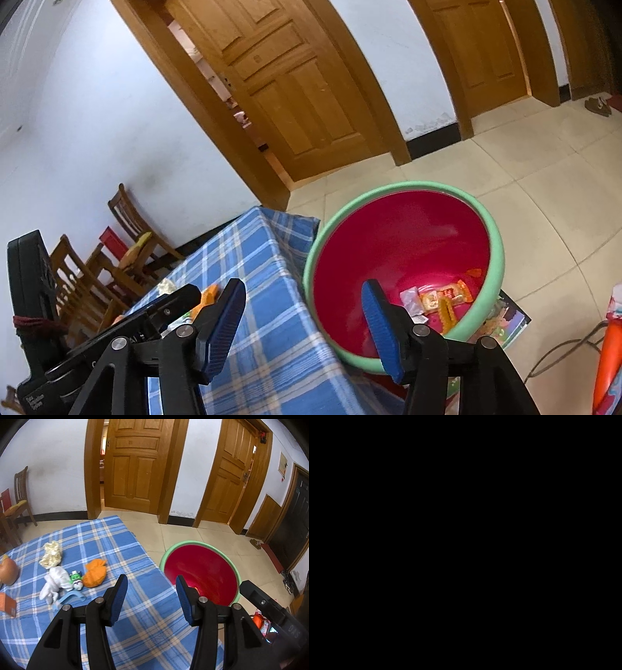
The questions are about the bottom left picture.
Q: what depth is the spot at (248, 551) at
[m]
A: 1.357
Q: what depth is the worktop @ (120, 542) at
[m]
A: 0.306
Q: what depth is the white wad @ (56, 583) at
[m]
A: 0.156
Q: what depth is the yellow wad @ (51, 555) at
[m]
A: 0.191
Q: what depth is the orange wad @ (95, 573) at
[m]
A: 0.195
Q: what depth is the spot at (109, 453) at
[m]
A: 1.065
